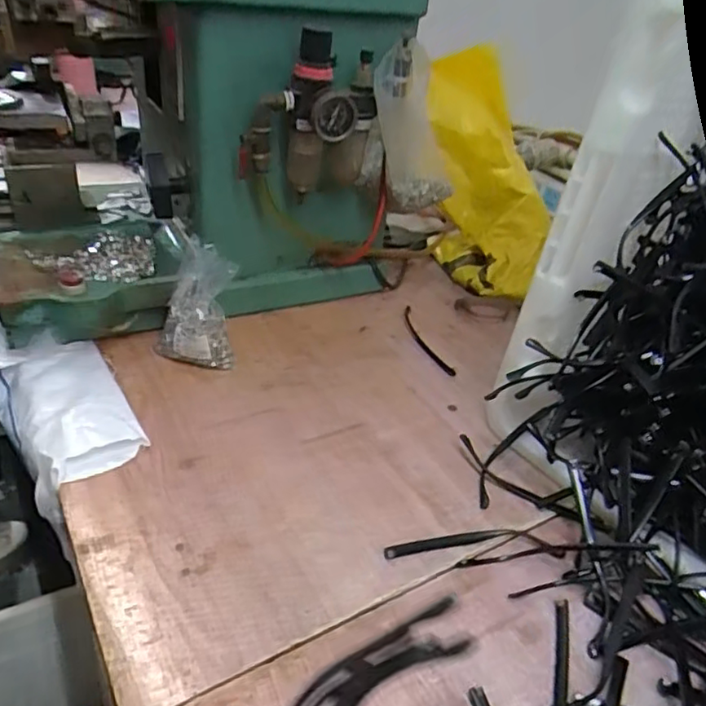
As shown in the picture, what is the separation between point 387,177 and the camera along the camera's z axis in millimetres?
629

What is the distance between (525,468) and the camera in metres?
0.550

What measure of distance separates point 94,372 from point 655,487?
19.52 inches

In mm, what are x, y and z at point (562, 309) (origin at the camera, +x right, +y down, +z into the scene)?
(171, -36, 505)

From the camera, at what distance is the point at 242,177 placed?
0.593m

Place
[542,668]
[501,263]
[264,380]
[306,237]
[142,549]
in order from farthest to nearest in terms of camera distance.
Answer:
[501,263] → [306,237] → [264,380] → [142,549] → [542,668]

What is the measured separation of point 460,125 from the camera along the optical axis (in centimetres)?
81.9

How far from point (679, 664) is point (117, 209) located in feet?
2.487

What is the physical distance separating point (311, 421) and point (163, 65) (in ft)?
1.242

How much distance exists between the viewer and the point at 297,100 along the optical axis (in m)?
0.567

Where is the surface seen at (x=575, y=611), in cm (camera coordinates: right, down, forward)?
(15.6, 18.1, 43.0)

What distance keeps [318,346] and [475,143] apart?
0.366 metres

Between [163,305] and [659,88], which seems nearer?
[659,88]

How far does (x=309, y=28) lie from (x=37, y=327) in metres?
0.369

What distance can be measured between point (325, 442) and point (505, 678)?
0.773 feet

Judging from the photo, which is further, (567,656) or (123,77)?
(123,77)

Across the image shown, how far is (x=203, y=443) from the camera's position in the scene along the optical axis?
0.529 metres

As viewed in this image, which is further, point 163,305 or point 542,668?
point 163,305

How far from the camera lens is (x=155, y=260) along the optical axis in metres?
0.680

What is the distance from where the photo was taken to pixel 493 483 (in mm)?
527

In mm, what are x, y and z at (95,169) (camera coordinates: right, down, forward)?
(-412, -295, 988)

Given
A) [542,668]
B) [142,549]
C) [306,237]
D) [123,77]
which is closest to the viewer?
[542,668]

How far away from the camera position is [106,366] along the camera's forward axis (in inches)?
23.32
